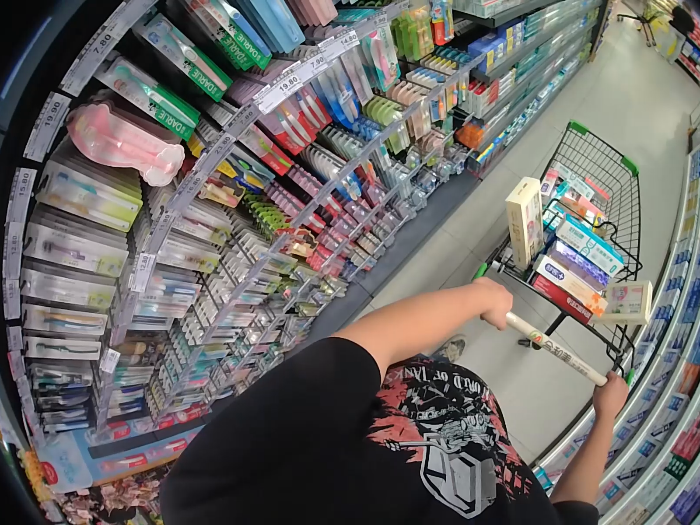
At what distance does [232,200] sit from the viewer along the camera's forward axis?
2.077ft

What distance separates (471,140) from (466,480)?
4.077ft

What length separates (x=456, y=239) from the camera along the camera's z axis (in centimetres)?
135.3

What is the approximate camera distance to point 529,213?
0.530 metres

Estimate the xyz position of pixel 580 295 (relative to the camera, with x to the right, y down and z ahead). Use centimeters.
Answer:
(55.8, 7.6, 47.4)

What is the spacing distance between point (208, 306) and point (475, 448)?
781mm

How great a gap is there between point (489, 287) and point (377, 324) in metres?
0.271

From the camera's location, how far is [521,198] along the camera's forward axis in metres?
0.504

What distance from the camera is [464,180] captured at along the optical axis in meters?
1.297

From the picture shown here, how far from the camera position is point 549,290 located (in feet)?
1.740

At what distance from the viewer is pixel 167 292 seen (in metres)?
0.548

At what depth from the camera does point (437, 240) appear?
1.378 metres

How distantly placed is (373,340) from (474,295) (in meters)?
0.219

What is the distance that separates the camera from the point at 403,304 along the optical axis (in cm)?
36.0

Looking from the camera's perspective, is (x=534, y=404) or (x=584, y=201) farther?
(x=534, y=404)

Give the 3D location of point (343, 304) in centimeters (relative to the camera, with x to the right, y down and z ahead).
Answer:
(-3.3, 19.9, 127.8)

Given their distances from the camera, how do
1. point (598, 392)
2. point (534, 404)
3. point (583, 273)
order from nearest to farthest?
point (598, 392)
point (583, 273)
point (534, 404)

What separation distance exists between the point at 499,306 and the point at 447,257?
91.0 cm

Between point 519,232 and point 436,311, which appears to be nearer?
point 436,311

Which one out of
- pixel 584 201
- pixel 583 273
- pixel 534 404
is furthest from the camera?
pixel 534 404

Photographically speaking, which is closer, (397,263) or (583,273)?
(583,273)

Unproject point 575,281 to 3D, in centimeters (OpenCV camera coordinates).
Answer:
(53.7, 4.1, 47.6)

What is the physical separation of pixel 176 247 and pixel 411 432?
57.3cm
